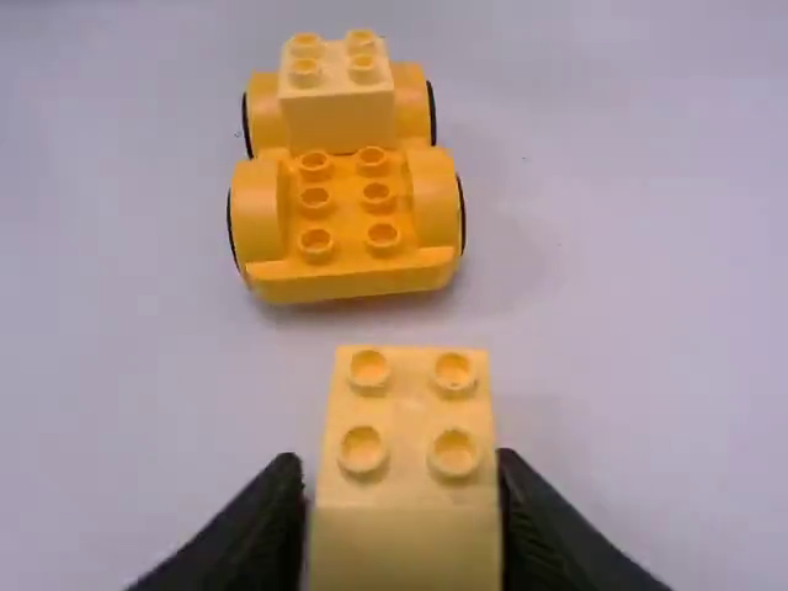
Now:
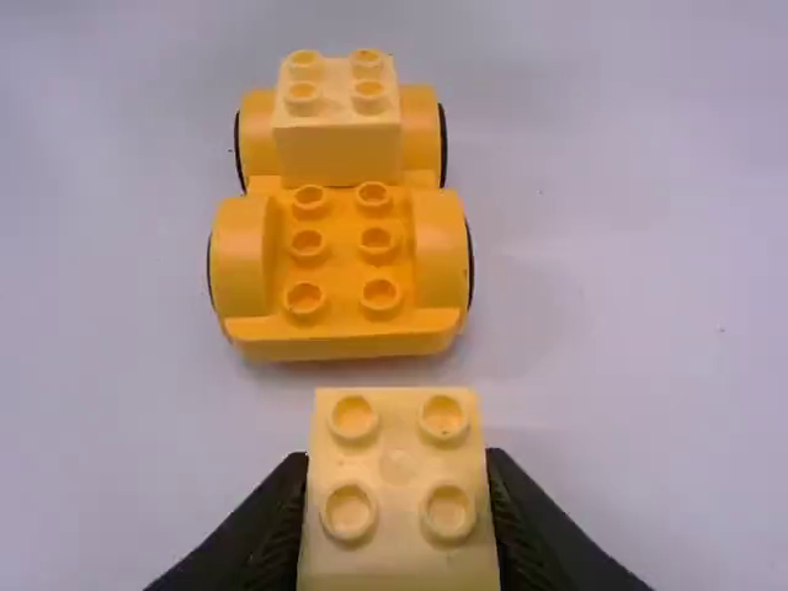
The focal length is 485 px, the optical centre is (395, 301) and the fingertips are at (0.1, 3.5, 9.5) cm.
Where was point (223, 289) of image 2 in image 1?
[243, 236]
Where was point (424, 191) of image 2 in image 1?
[417, 150]
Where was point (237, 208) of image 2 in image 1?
[251, 169]
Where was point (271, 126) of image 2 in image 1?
[277, 99]
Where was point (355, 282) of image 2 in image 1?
[360, 227]
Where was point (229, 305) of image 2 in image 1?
[249, 251]
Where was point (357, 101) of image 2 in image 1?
[354, 73]
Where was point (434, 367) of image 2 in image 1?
[434, 303]
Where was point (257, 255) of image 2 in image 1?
[273, 205]
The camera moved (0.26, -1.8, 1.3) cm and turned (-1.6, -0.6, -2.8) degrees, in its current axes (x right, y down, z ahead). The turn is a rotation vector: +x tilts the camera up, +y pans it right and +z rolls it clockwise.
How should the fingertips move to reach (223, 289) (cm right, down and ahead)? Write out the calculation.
Same point in image 1: (243, 236)
Lens distortion: small
With the camera's turn undone = (243, 236) rotated by (1.6, 0.6, 2.8) degrees = (252, 215)
Parallax in y = 215 − 289 = -74 px
Pixels from centre = 215 − 301 = -86 px
Depth = (focal length × move down − pixels from centre × move ahead) / parallax = (485 × (-1.8) − (-86) × 1.3) / (-74) = (-873 − (-111.8)) / (-74) = -761.2 / (-74) = 10.3 cm
Right of the camera = (x − centre x) × depth / focal length = (223 − 395) × 10.3 / 485 = -3.7 cm
Down from the camera = (y − centre y) × depth / focal length = (289 − 301) × 10.3 / 485 = -0.3 cm
From the fingertips = (right, down, depth) − fingertips = (-3.7, -0.3, 10.3) − (0.1, 3.5, 9.5) = (-3.8, -3.8, 0.8) cm
Would the fingertips close on that exact spot? no
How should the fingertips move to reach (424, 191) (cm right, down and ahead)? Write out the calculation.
Same point in image 1: (417, 150)
Lens distortion: small
With the camera's turn undone = (417, 150) rotated by (1.6, 0.6, 2.8) degrees = (430, 136)
Parallax in y = 136 − 191 = -55 px
Pixels from centre = 136 − 301 = -165 px
Depth = (focal length × move down − pixels from centre × move ahead) / parallax = (485 × (-1.8) − (-165) × 1.3) / (-55) = (-873 − (-214.5)) / (-55) = -658.5 / (-55) = 12.0 cm
Right of the camera = (x − centre x) × depth / focal length = (424 − 395) × 12.0 / 485 = 0.7 cm
Down from the camera = (y − centre y) × depth / focal length = (191 − 301) × 12.0 / 485 = -2.7 cm
From the fingertips = (right, down, depth) − fingertips = (0.7, -2.7, 12.0) − (0.1, 3.5, 9.5) = (0.6, -6.2, 2.5) cm
Would the fingertips close on that exact spot? no
